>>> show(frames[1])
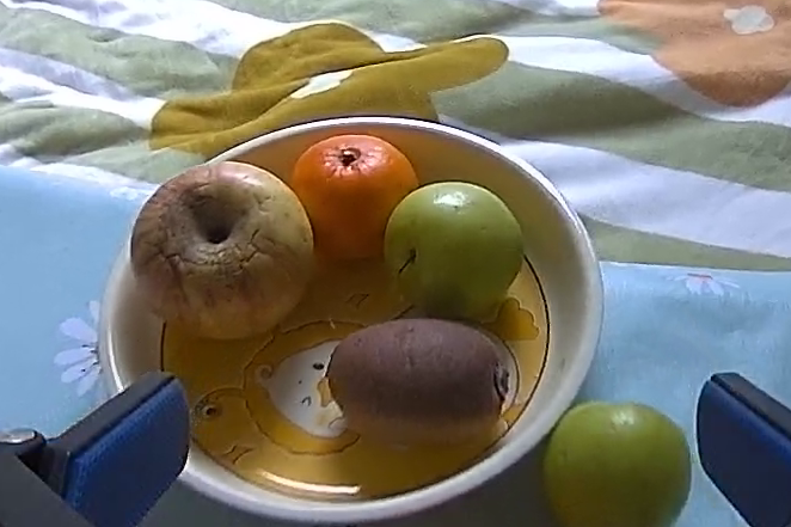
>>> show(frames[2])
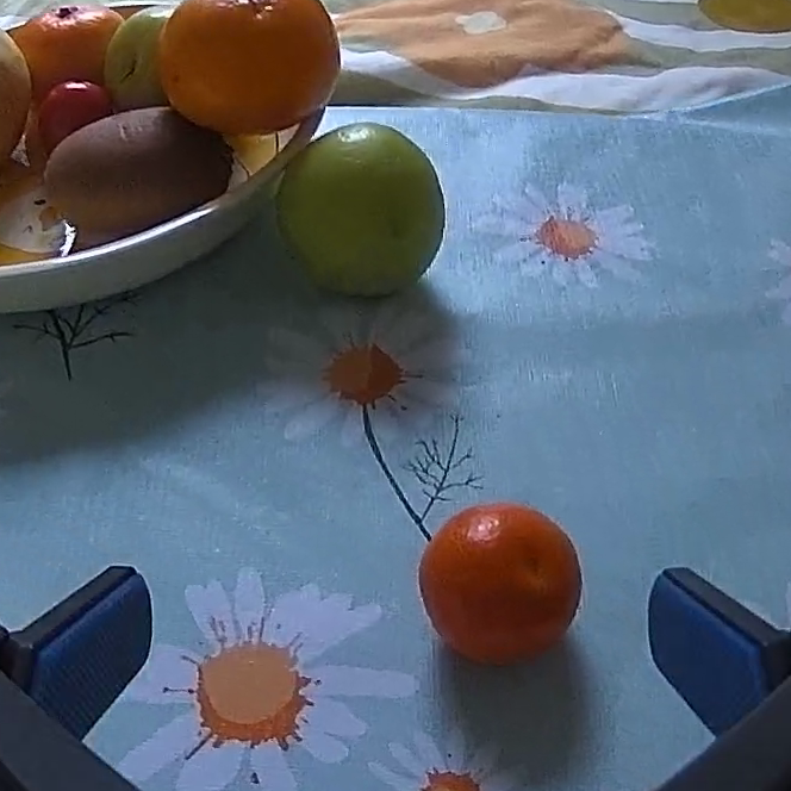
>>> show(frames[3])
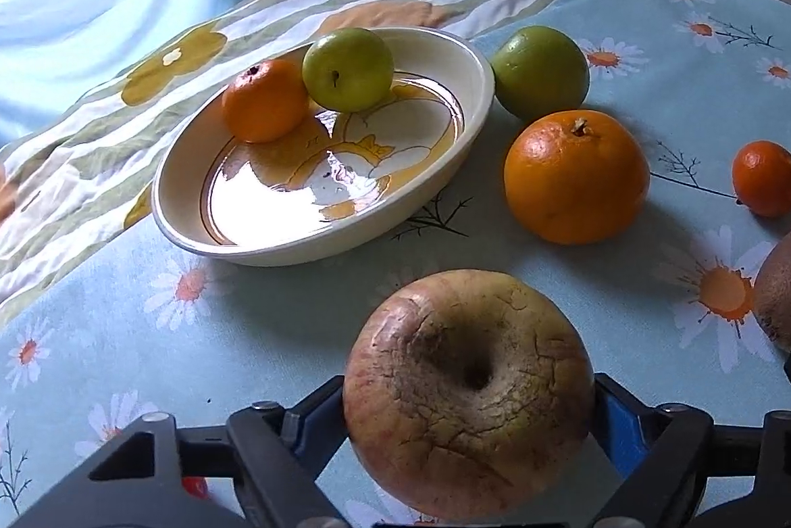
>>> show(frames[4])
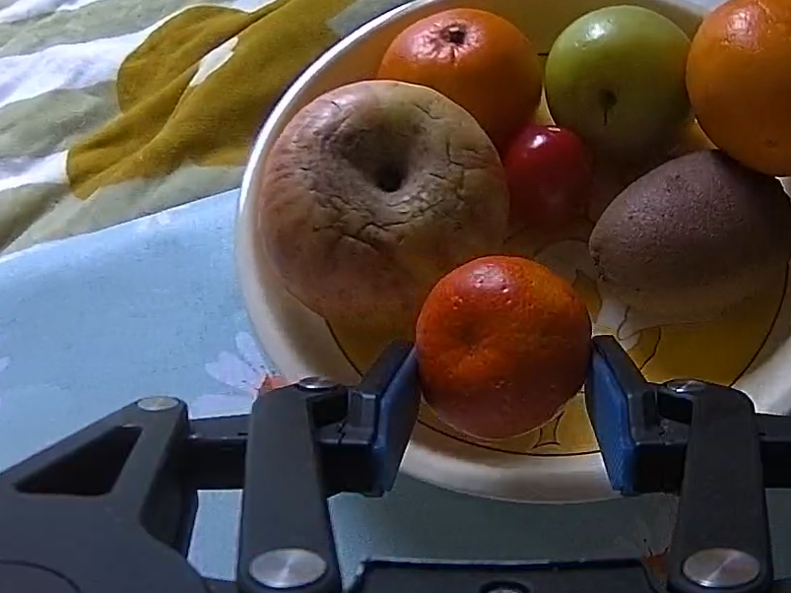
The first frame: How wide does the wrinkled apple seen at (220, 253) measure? about 2.8 in
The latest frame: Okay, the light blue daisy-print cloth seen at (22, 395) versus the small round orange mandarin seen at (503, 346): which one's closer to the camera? the small round orange mandarin
